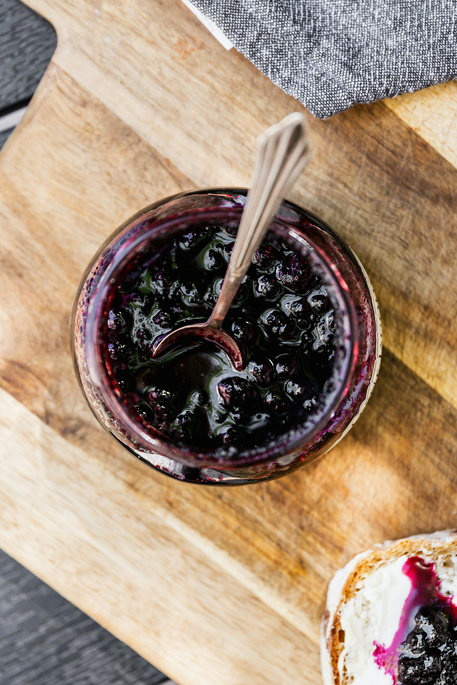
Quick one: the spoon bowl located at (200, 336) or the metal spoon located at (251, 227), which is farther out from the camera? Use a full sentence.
Between the metal spoon located at (251, 227) and the spoon bowl located at (200, 336), the one lying at greater depth is the spoon bowl.

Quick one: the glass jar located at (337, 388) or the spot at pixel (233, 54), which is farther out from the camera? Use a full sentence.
Between the spot at pixel (233, 54) and the glass jar located at (337, 388), the one lying at greater depth is the spot at pixel (233, 54).

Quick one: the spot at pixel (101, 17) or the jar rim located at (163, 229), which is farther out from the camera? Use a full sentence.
Between the jar rim located at (163, 229) and the spot at pixel (101, 17), the one lying at greater depth is the spot at pixel (101, 17).

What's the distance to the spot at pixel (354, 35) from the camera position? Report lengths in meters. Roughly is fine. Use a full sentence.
Along the camera's viewing axis, the spot at pixel (354, 35) is 0.28 meters out.

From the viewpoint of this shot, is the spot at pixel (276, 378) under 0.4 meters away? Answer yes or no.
Yes

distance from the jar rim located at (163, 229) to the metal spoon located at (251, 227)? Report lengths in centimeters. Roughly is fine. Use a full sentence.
The jar rim located at (163, 229) and the metal spoon located at (251, 227) sit about 5 centimeters from each other.

